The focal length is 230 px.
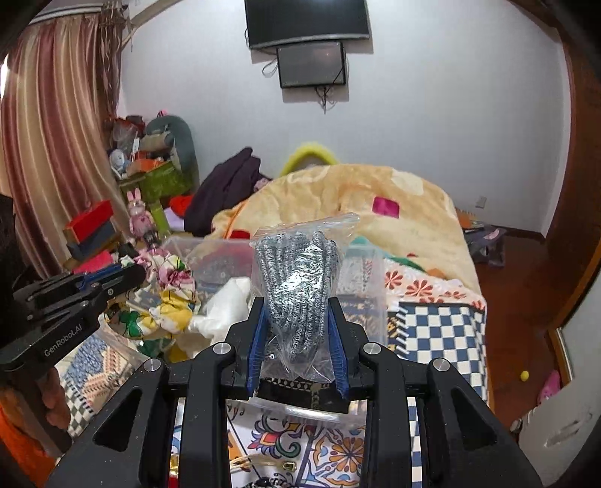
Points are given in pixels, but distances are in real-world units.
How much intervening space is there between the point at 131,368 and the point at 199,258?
172 millimetres

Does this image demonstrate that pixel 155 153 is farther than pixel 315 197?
Yes

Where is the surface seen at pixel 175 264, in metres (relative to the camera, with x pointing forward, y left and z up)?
(0.181, 0.102, -0.013)

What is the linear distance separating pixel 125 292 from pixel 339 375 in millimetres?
168

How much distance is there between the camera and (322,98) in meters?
1.203

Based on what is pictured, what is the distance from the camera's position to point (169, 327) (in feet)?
0.511

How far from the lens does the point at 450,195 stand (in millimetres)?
1336

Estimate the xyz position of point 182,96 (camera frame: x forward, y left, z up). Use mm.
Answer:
(1334, 841, 1156)

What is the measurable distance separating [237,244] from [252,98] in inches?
57.07

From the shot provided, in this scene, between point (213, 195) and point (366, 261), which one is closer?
point (366, 261)

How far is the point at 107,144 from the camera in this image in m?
1.337

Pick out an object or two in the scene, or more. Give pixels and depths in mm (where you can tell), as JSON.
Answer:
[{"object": "box", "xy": [371, 278]}, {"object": "floral cloth", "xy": [168, 296], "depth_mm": 170}, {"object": "patterned patchwork cover", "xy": [440, 330], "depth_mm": 204}]

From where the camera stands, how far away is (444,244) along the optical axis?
0.527 metres

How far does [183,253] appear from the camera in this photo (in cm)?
28.4

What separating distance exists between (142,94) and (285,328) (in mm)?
2244

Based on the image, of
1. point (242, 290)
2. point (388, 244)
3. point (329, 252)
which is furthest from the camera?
point (388, 244)

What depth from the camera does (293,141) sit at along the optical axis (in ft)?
4.658

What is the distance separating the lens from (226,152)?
156.2 centimetres
